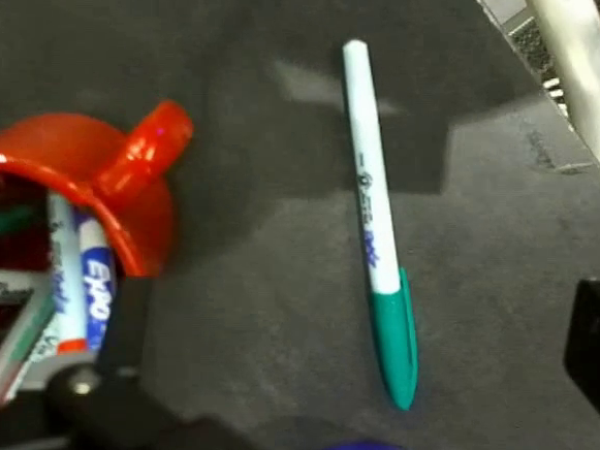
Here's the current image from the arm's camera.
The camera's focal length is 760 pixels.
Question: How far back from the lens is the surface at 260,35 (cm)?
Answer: I'd say 26.8 centimeters.

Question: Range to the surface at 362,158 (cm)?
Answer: Its depth is about 27.8 centimeters.

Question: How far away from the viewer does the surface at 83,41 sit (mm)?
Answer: About 270 millimeters from the camera.

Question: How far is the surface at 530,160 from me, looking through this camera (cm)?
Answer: 28.2 centimeters.

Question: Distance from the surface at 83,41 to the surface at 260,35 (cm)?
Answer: Approximately 6.5 centimeters.

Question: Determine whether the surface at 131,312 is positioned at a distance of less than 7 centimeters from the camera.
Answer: Nope.

